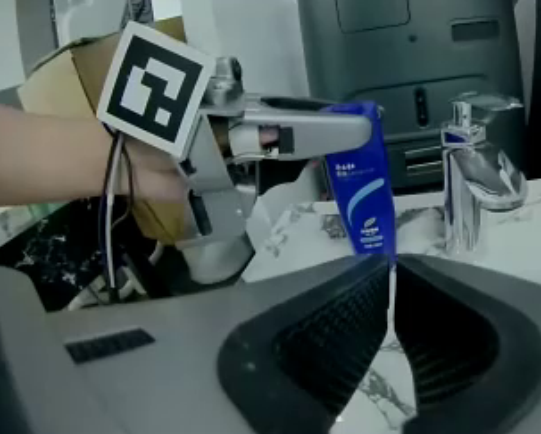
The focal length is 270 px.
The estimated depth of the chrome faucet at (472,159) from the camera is 16 cm.
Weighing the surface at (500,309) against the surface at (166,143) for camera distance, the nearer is the surface at (500,309).
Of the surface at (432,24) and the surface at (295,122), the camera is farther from the surface at (432,24).
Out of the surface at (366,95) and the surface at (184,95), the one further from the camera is the surface at (366,95).
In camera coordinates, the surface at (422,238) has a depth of 29 cm.
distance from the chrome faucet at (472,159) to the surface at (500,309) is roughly 16 cm
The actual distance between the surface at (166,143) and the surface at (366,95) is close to 50 cm.
